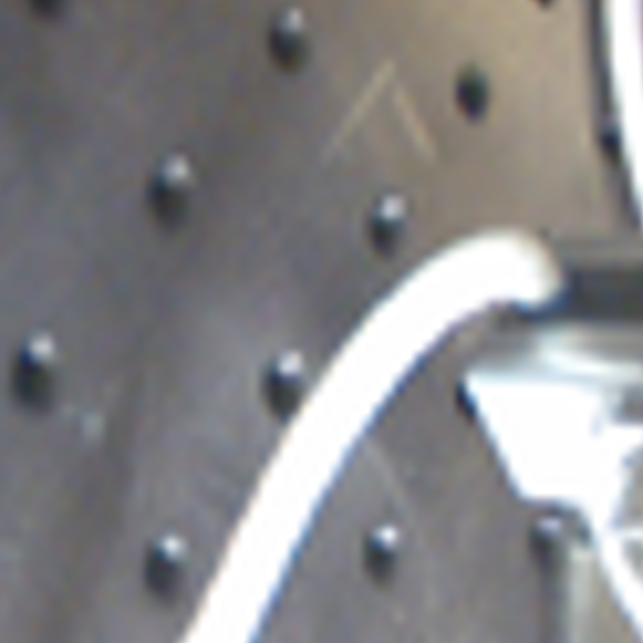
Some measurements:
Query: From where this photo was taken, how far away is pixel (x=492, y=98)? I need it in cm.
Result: 16.8 centimeters.
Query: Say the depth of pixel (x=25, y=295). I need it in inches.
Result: 4.8 inches.
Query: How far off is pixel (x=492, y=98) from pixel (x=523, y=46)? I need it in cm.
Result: 1.1 centimeters.
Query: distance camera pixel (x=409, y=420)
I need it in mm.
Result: 155 millimeters.
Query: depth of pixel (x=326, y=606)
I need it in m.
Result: 0.145 meters.
